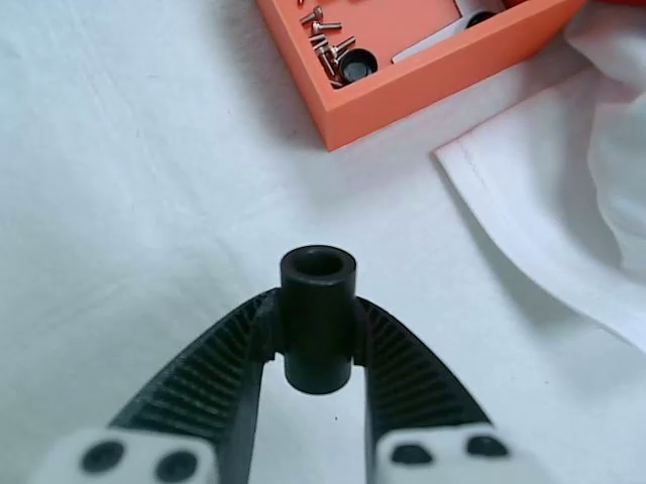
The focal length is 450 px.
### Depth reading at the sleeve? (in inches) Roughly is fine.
That's 5 inches.

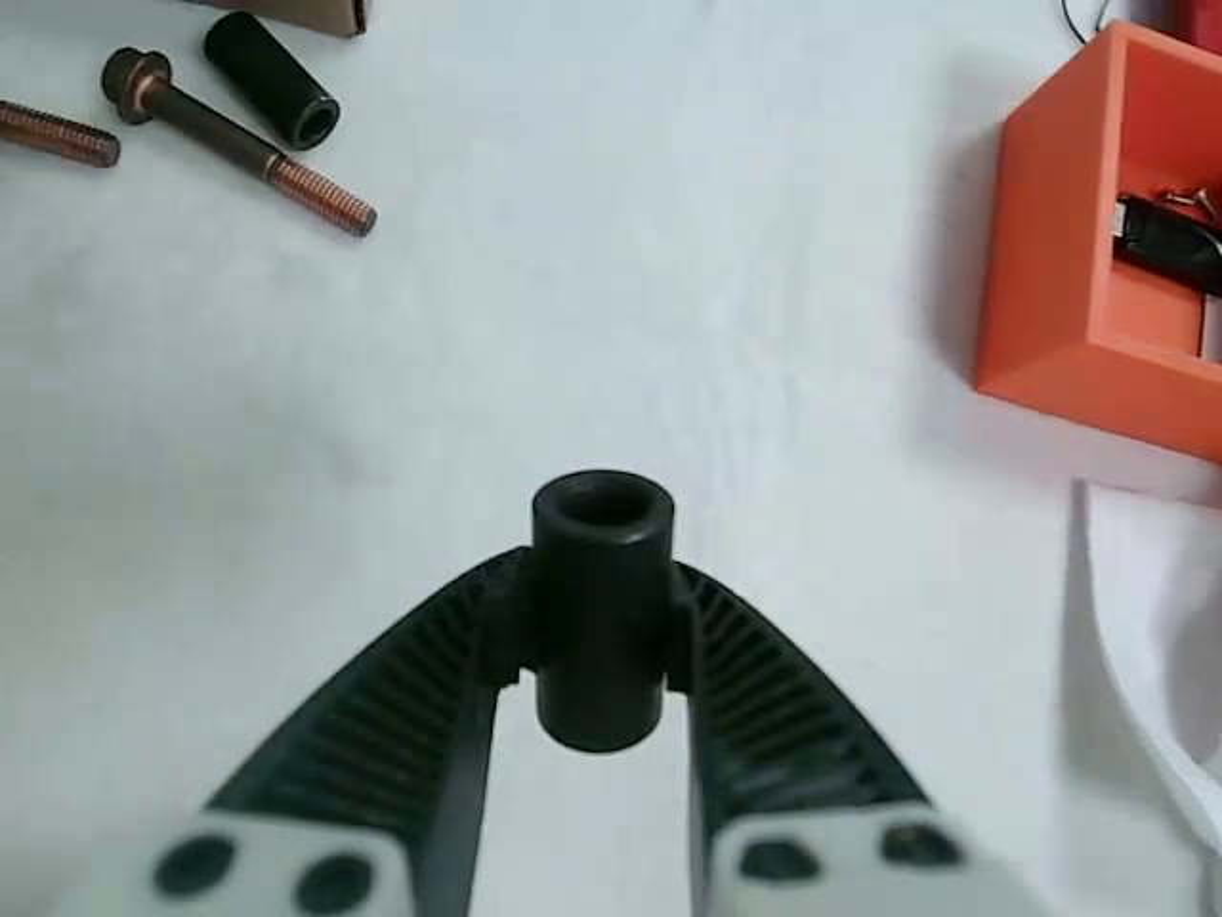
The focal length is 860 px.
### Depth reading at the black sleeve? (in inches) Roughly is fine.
That's 5 inches.

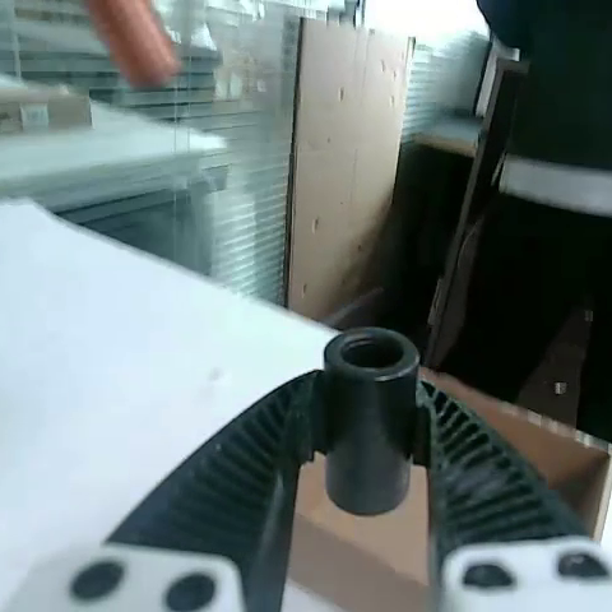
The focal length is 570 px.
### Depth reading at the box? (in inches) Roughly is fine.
That's 14 inches.

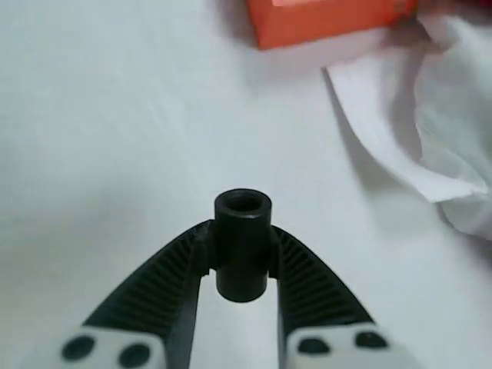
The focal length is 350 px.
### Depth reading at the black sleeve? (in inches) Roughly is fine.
That's 5 inches.

